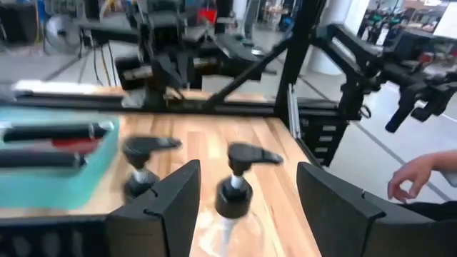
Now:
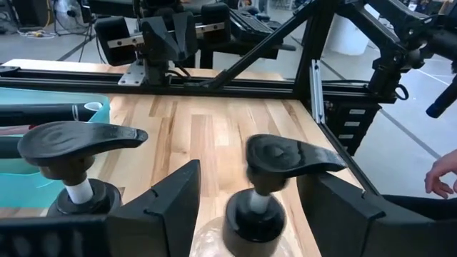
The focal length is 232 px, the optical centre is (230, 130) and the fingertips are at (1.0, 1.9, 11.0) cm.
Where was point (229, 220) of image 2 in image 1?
[219, 195]
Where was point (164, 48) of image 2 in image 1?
[169, 80]
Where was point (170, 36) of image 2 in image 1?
[175, 71]
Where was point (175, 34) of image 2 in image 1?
[178, 69]
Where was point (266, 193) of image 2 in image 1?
[239, 173]
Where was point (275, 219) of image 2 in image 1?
[246, 191]
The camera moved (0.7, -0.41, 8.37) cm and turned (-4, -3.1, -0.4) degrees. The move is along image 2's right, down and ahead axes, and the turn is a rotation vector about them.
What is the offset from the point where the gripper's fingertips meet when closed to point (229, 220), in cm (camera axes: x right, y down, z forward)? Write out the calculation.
Same point in image 1: (219, 195)
Lens distortion: small
With the camera's turn undone = (219, 195) rotated by (4, 3.1, 0.4) degrees = (231, 178)
Disparity in y = 178 − 220 = -42 px
Pixels from centre = 178 − 130 = 48 px
Depth = (focal length × move down − pixels from centre × move ahead) ÷ disparity = (232 × (-0.41) − 48 × 8.37) ÷ (-42) = (-95.12 − 401.76) ÷ (-42) = -496.88 ÷ (-42) = 11.8 cm
Right of the camera = (x − centre x) × depth ÷ focal length = (229 − 230) × 11.8 ÷ 232 = -0.1 cm
Down from the camera = (y − centre y) × depth ÷ focal length = (220 − 130) × 11.8 ÷ 232 = 4.6 cm
Offset = (right, down, depth) − fingertips = (-0.1, 4.6, 11.8) − (1.0, 1.9, 11.0) = (-1.1, 2.7, 0.8) cm
If I closed now, would that point be between the fingertips? no
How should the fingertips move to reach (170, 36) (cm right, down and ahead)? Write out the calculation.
Same point in image 1: (175, 71)
Lens distortion: small
With the camera's turn undone = (175, 71) rotated by (4, 3.1, 0.4) degrees = (188, 54)
Disparity in x = 188 − 170 = 18 px
Pixels from centre = 188 − 230 = -42 px
Depth = (focal length × move right − pixels from centre × move ahead) ÷ disparity = (232 × 0.7 − (-42) × 8.37) ÷ 18 = (162.4 − (-351.54)) ÷ 18 = 513.94 ÷ 18 = 28.6 cm
Right of the camera ≈ -7.5 cm
Down from the camera ≈ -11.8 cm
Offset = (right, down, depth) − fingertips = (-7.5, -11.8, 28.6) − (1.0, 1.9, 11.0) = (-8.5, -13.7, 17.6) cm
If I closed now, would that point be between the fingertips? no
